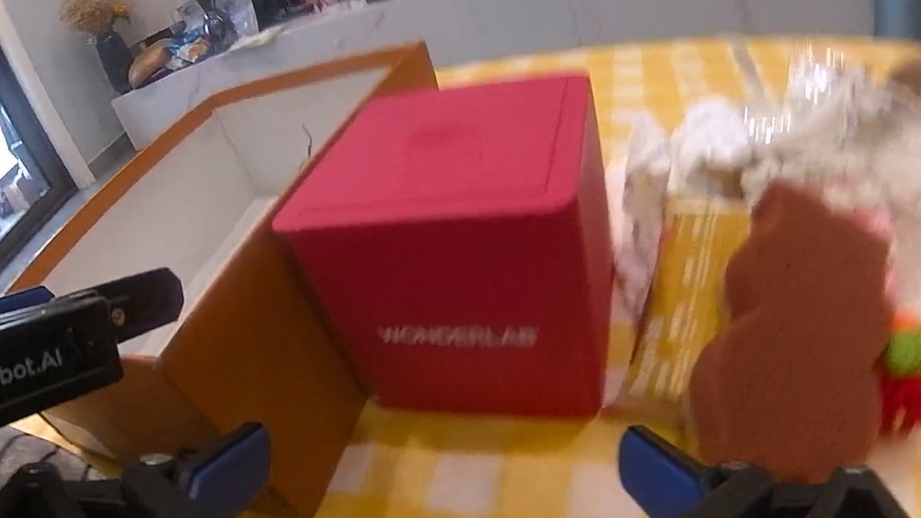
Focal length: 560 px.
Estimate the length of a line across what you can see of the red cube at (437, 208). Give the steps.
Real size ≈ 15.8 cm
Endpoints: (426, 90), (458, 411)
Size in pixels = √((458 - 426)² + (411 - 90)²) = 323 px
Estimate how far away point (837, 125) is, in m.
0.247
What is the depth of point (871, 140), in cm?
23.8
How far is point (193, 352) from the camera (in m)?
0.178
